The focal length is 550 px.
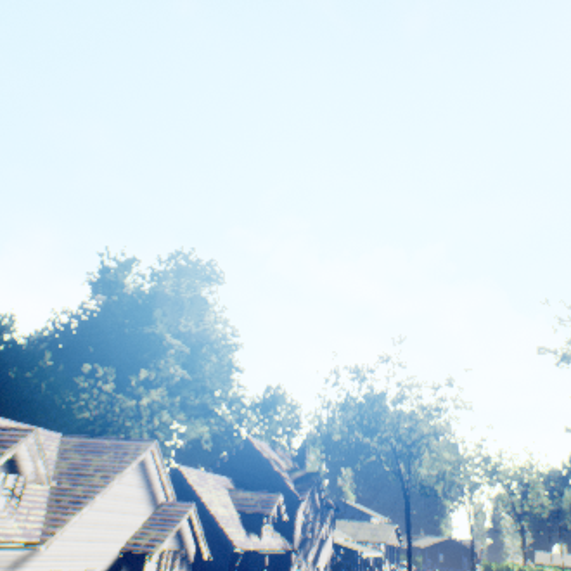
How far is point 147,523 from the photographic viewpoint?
94.2 ft

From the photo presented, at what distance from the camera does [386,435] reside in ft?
187

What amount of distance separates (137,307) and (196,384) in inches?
580

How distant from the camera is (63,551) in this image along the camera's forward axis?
2429 cm

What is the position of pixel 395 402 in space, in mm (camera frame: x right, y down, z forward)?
(12150, 12202, 60138)

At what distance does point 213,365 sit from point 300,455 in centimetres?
2337

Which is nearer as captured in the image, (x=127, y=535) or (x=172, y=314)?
(x=127, y=535)

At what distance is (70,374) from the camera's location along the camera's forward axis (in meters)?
65.8

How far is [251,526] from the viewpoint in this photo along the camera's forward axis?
4181 cm

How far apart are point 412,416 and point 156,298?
34722mm

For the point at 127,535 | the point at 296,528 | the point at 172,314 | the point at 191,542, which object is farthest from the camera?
the point at 172,314

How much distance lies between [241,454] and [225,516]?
10.9 m

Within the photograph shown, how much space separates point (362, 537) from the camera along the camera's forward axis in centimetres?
7457

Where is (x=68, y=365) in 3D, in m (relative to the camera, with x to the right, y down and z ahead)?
(-23.70, 8.51, 67.58)

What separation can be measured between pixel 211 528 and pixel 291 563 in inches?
407

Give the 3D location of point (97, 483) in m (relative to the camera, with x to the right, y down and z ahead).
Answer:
(-7.66, 8.17, 25.99)

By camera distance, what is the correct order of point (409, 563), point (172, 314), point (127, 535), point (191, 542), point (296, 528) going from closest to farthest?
point (127, 535)
point (191, 542)
point (296, 528)
point (409, 563)
point (172, 314)

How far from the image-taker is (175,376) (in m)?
70.4

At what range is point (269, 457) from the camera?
49.8 metres

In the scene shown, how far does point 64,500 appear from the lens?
25.2 meters

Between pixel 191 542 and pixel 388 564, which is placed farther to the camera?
pixel 388 564

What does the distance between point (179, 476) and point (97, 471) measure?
14736mm

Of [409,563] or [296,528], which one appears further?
[409,563]
